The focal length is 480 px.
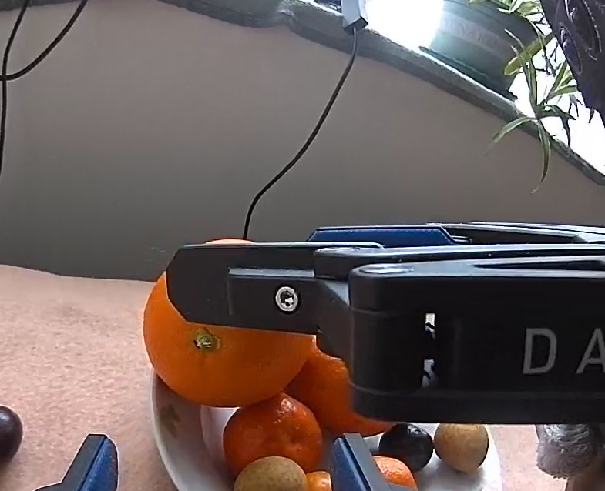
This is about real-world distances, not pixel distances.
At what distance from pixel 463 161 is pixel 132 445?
0.47 meters

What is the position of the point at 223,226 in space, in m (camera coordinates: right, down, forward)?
(-0.073, -0.018, 0.436)

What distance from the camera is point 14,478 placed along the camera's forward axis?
0.456 feet

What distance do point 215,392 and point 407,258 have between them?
0.332 feet

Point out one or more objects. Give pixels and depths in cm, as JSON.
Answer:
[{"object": "potted plant", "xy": [488, 17], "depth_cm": 49.3}]

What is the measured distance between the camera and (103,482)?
92 millimetres

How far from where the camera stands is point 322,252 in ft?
0.28

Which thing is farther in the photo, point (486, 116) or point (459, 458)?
point (486, 116)

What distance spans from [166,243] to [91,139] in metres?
0.12

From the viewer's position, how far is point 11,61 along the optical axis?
0.28 meters

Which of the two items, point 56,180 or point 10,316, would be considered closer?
point 10,316

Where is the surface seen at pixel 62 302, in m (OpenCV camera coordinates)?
(-0.128, 0.028, 0.229)

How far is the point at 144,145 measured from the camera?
1.195 ft

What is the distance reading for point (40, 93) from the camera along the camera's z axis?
306mm

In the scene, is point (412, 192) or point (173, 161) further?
point (412, 192)

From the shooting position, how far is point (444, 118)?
0.48 meters

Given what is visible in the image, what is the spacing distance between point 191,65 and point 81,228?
166 mm

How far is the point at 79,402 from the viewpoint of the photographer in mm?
183
